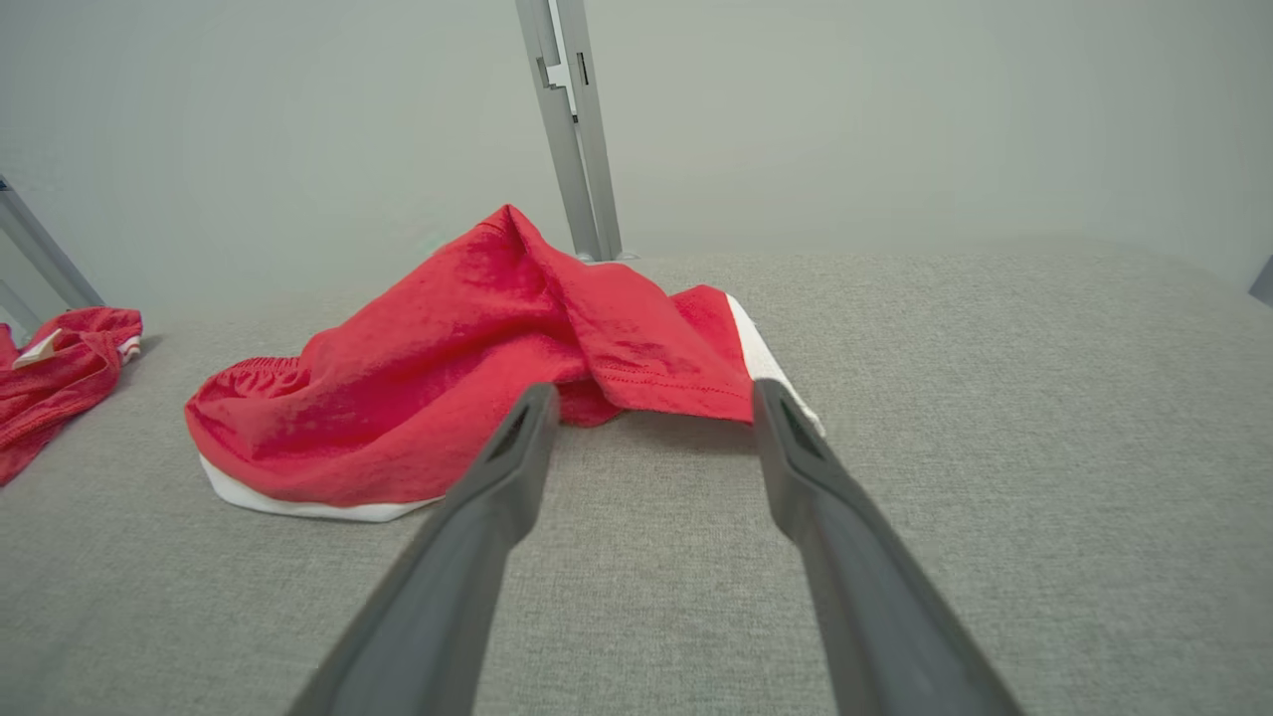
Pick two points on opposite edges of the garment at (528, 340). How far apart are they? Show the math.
Real size ≈ 29.5 cm
Endpoints: (191, 432), (716, 289)
Apparent size = √((716 − 191)² + (432 − 289)²) = 544 px
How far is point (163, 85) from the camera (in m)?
0.665
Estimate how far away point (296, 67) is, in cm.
63.8
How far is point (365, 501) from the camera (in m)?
0.226
